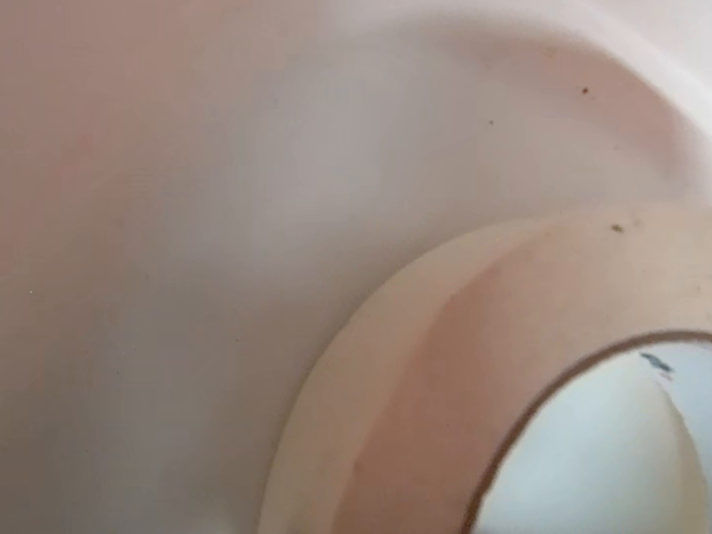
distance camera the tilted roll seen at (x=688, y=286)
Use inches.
3.9 inches
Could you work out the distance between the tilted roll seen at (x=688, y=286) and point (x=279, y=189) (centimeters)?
6.8 centimeters
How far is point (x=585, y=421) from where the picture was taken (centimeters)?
13.4 centimeters
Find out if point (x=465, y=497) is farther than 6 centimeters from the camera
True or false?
true
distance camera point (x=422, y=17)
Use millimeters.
128 millimeters
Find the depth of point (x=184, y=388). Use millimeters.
113 millimeters
